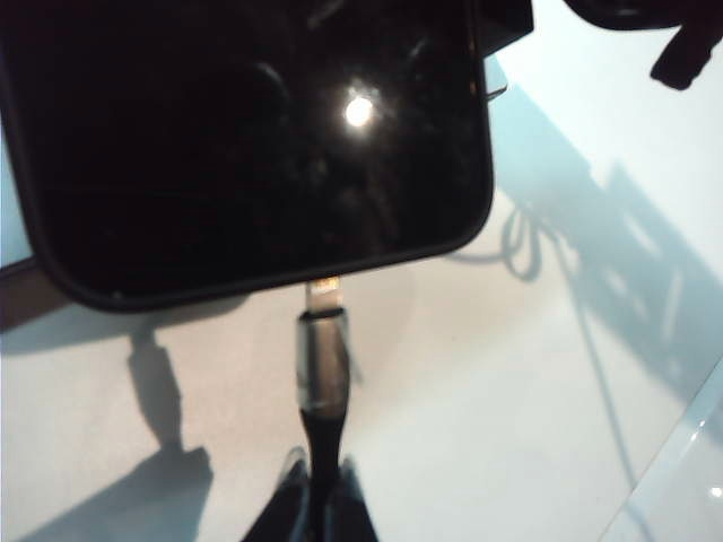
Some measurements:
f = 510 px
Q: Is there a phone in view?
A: yes
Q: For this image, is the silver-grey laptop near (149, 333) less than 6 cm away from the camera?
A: can't see any silver-grey laptop
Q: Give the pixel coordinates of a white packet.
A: not in view
